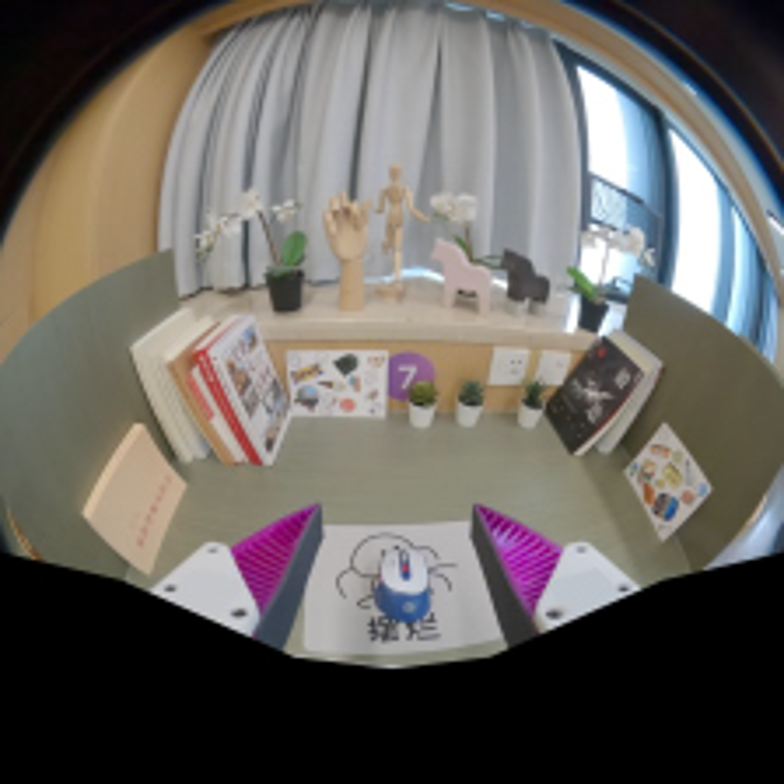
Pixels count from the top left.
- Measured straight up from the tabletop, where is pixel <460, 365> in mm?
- 118 millimetres
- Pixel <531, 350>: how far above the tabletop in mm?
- 164 millimetres
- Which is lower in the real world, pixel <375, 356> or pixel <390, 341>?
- pixel <375, 356>
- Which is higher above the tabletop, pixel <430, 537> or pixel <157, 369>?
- pixel <157, 369>
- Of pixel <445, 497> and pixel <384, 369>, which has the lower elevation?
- pixel <445, 497>
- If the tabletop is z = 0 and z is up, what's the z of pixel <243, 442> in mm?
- 57 millimetres
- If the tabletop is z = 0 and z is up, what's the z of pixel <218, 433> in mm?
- 78 millimetres
